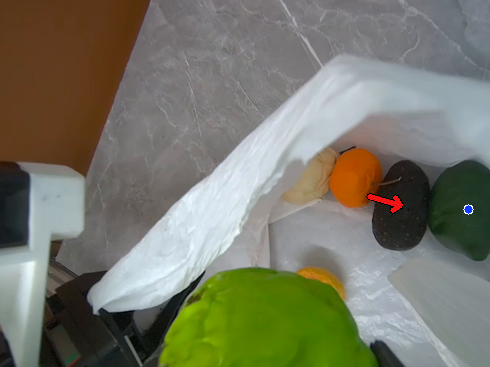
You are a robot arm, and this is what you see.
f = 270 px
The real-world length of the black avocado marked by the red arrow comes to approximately 89 mm.
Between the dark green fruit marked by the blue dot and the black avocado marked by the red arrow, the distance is 54 mm.
